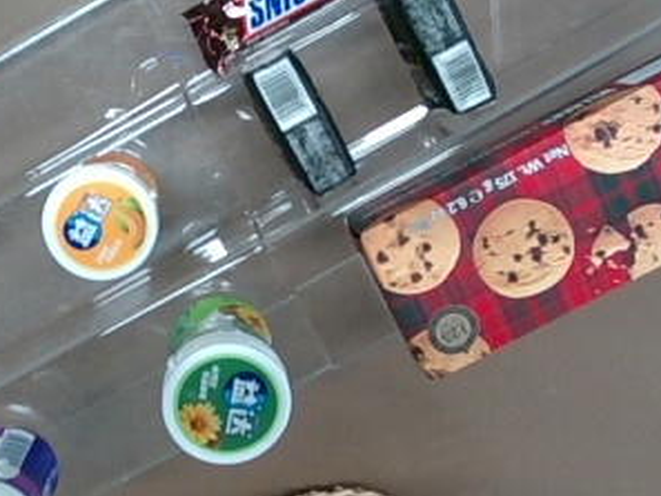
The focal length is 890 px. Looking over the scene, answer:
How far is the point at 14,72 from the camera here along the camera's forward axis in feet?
1.761

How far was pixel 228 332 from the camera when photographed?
0.377 m

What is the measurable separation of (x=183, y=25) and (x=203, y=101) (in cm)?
4.9

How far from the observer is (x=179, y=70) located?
0.552 metres

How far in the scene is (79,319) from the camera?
56.4cm

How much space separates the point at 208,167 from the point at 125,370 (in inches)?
5.54

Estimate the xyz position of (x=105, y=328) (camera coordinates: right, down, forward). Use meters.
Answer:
(-0.129, 0.046, 0.500)

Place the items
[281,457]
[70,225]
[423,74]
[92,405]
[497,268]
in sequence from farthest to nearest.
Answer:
[281,457] > [92,405] > [423,74] > [497,268] > [70,225]

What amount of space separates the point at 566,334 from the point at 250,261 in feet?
0.829

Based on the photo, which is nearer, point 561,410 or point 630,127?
point 630,127

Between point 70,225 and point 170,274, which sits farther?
point 170,274

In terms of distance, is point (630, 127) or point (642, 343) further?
point (642, 343)

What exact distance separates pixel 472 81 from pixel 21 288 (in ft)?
1.041

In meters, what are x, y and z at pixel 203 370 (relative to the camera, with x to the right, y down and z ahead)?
(-0.053, 0.051, 0.367)

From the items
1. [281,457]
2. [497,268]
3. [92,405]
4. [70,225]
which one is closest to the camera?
[70,225]

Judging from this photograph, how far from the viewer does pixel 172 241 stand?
1.878 feet

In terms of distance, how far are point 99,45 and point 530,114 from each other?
274 mm

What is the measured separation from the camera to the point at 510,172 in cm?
41.5

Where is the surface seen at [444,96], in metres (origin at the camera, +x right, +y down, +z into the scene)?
(0.056, -0.076, 0.449)

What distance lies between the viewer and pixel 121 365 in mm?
541

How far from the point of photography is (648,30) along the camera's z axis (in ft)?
1.899

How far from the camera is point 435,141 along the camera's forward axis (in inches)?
22.04

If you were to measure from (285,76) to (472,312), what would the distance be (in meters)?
0.144
